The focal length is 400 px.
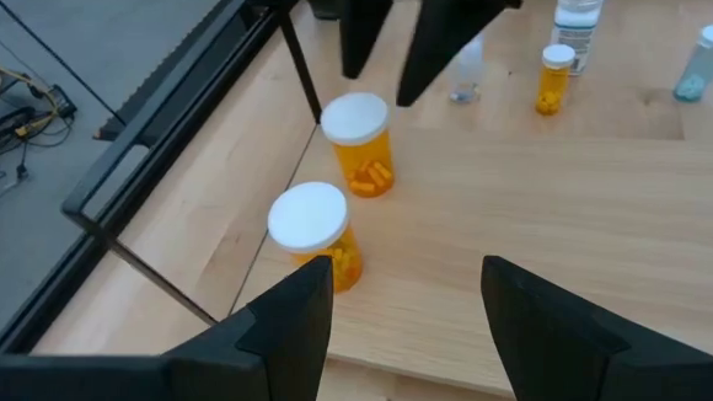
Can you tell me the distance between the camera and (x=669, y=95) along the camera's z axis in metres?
0.365

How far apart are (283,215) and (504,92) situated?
0.971ft

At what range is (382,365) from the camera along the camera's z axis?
22.8cm

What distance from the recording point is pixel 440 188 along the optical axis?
29.7cm

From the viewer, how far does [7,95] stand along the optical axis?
2.391 meters

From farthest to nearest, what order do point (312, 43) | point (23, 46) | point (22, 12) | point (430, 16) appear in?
point (22, 12)
point (23, 46)
point (312, 43)
point (430, 16)

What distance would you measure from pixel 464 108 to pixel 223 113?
0.934ft

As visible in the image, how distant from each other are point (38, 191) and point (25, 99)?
85.5 cm

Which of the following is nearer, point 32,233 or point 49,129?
point 32,233

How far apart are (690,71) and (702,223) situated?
7.22 inches

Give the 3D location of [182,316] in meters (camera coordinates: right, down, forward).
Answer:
(-0.143, 0.096, 0.329)

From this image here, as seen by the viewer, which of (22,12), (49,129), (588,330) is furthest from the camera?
(22,12)

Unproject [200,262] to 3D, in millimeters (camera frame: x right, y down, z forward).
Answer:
(-139, 56, 359)

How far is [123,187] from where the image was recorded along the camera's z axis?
41.4 centimetres

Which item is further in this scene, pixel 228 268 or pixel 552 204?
pixel 228 268

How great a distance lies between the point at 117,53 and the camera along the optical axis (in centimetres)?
260.3

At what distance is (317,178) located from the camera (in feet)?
1.075

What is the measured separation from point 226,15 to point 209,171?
8.81 inches

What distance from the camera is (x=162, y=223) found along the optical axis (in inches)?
15.70

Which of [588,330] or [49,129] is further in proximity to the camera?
[49,129]

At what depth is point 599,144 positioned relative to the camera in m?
0.291

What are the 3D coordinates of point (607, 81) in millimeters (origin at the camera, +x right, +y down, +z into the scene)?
(253, -119, 391)

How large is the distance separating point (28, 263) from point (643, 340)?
6.665ft
